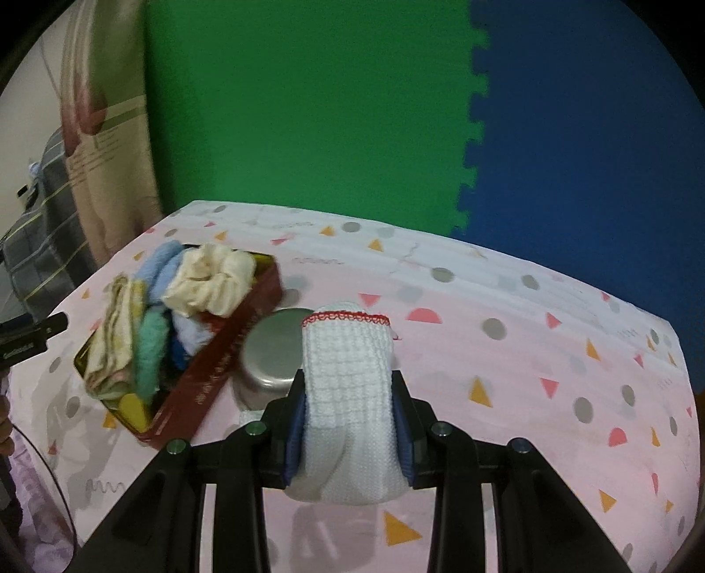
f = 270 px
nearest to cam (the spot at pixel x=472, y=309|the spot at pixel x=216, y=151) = spot at pixel x=472, y=309
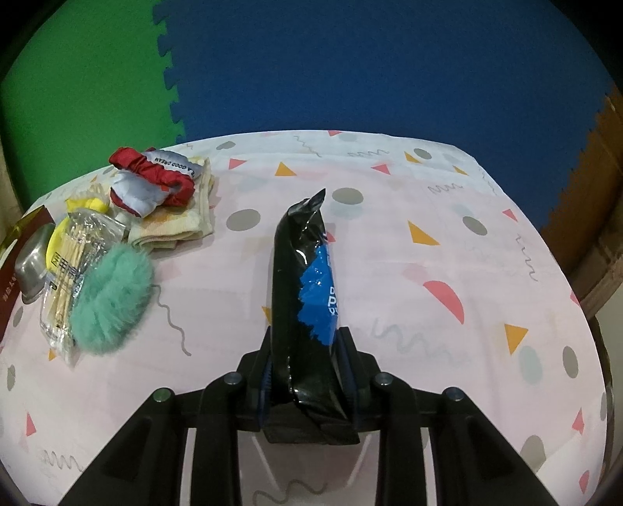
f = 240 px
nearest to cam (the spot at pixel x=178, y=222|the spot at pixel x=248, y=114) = spot at pixel x=178, y=222
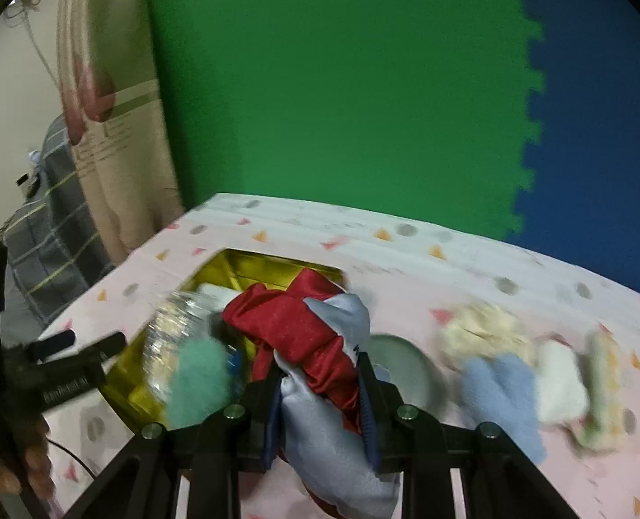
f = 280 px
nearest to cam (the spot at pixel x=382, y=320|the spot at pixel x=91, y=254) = spot at pixel x=382, y=320
